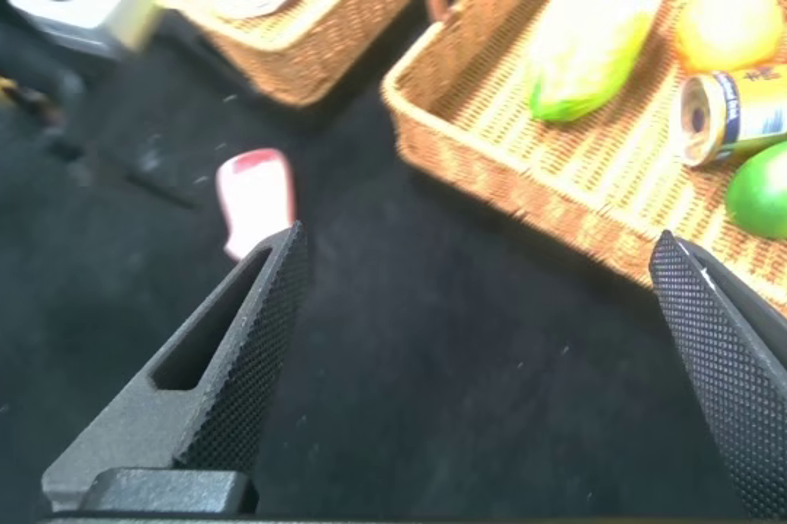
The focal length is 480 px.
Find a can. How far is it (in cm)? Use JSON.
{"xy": [749, 108], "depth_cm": 31.5}
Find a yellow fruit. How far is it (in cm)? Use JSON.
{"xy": [730, 29], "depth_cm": 34.7}
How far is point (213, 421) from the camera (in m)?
0.08
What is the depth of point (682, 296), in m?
0.11
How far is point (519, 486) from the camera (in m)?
0.30
